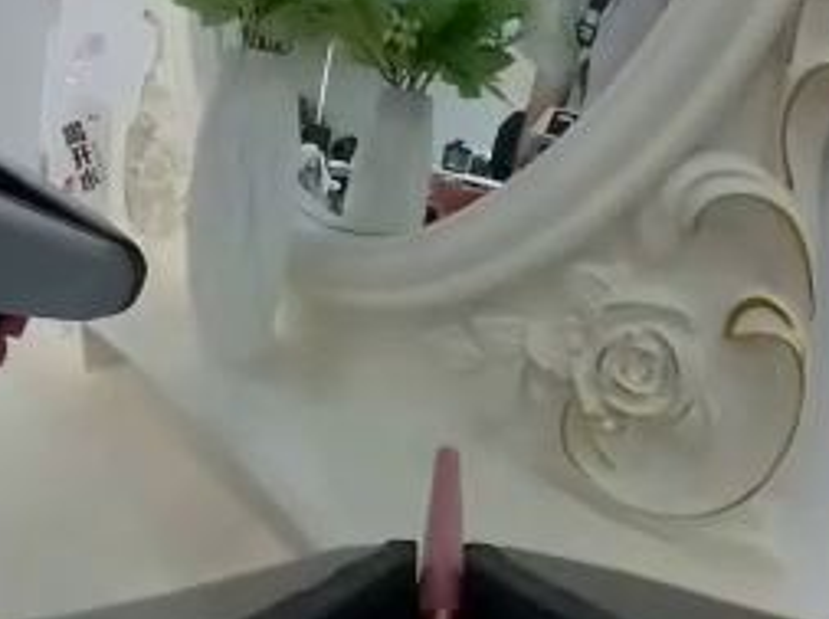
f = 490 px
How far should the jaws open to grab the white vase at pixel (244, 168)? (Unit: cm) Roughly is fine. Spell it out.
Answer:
Seven centimetres.
